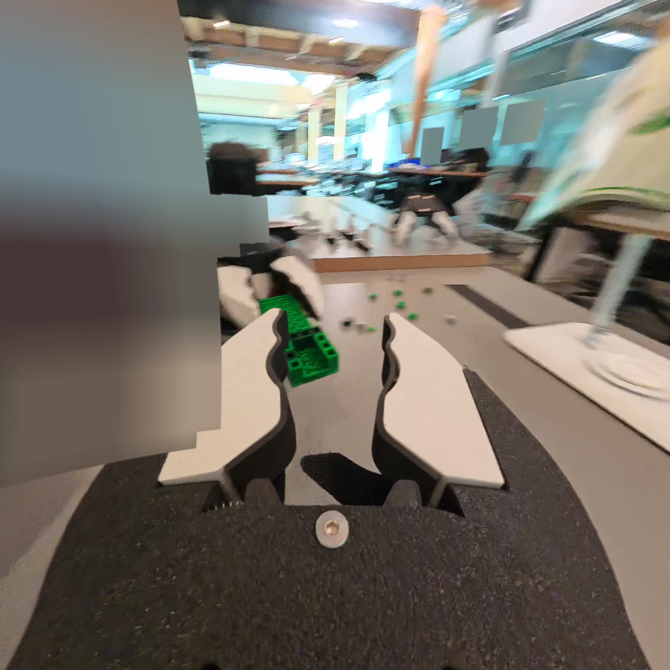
**camera to the point at (x=232, y=182) distance pls
a. 4.8 in b. 9.8 in**
b

**How far does the camera sit from the point at (x=497, y=17)?
a. 270.0 in b. 171.0 in**
b

**I'm trying to figure out if the point at (x=586, y=169) or the point at (x=569, y=261) is closer to the camera. Which?
a. the point at (x=569, y=261) b. the point at (x=586, y=169)**
b

**Which of the two, the point at (x=431, y=383) or the point at (x=479, y=3), is further from the camera?
a. the point at (x=479, y=3) b. the point at (x=431, y=383)**
a

**I want to know how far the point at (x=333, y=457) is from the camera.
a. 8.7 in b. 4.2 in**
a

